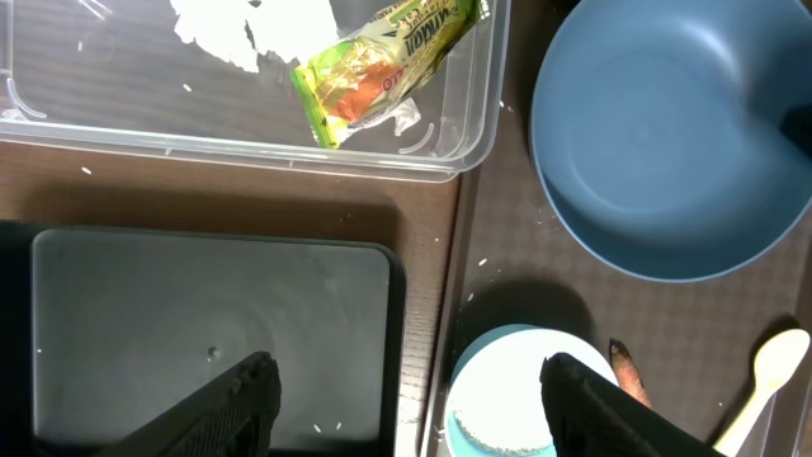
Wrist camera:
Operator: How far left or right, up or down, and forward or back must the fingertips move to reach the bowl @ <675, 76>? No need to be exact.
Robot: right: 0.19m, up: 0.04m, forward: 0.25m
Operator: Tell me if the brown tray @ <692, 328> is further right than the fingers.
Robot: yep
Operator: Would a 0.4m advance of the TCP along its approach vector fall short of the brown tray?
Robot: nope
